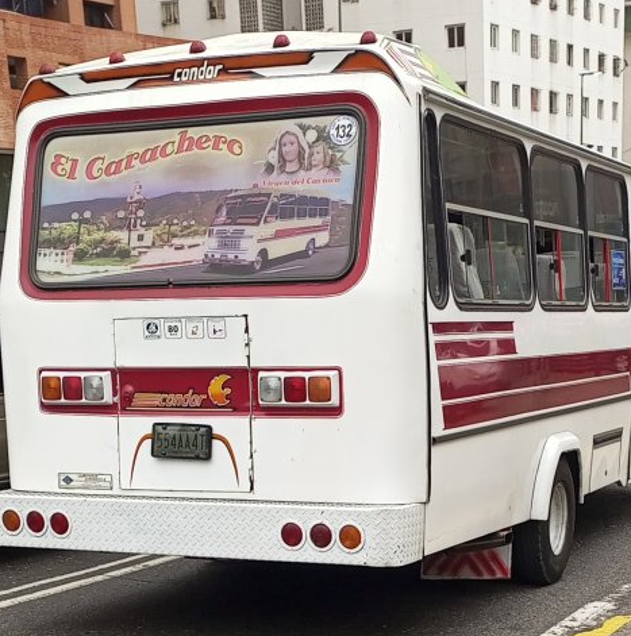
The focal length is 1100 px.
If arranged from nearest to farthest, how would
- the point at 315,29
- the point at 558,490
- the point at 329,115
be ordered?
the point at 329,115 → the point at 558,490 → the point at 315,29

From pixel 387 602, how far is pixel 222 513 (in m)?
1.62

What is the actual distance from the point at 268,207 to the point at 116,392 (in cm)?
124

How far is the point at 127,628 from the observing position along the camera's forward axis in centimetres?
611

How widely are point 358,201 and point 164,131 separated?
116 centimetres

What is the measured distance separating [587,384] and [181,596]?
9.79 ft

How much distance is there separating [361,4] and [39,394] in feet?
181

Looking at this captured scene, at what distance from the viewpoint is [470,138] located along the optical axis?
5.92m

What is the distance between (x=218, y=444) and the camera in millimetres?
5441

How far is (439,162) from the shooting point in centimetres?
556

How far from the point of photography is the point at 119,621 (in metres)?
6.25

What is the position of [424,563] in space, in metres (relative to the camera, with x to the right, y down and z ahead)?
(0.63, 1.42, 6.36)

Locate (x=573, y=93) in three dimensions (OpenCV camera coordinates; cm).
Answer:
(1523, -1324, 6411)

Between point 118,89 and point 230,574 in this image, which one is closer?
point 118,89

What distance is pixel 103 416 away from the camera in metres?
5.71

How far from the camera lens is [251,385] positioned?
539 cm

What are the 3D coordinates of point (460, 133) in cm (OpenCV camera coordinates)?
(77, -99, 583)

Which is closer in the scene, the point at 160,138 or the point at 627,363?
the point at 160,138

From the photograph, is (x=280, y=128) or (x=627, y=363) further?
(x=627, y=363)

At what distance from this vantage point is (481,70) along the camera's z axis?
55.3m

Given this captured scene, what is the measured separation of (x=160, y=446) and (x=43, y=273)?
1189 millimetres

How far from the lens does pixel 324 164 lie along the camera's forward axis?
17.8 ft

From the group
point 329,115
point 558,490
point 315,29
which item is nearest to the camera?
point 329,115
